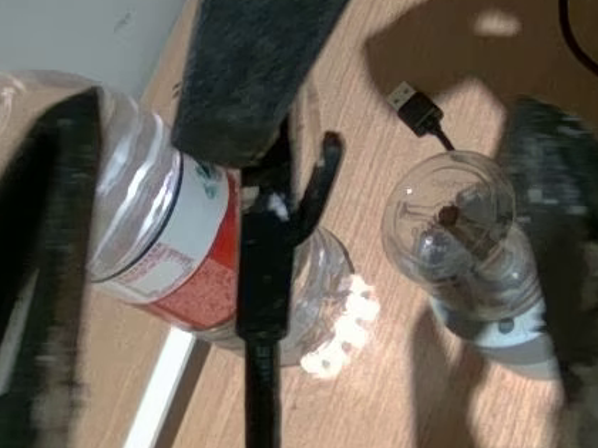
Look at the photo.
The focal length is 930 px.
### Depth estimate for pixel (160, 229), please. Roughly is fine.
The camera is 32 centimeters from pixel (160, 229).

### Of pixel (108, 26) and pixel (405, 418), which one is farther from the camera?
That would be pixel (108, 26).

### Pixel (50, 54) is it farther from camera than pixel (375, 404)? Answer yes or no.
Yes.

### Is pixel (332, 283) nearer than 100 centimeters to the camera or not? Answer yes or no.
Yes.

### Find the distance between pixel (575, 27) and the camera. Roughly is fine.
41 centimeters.

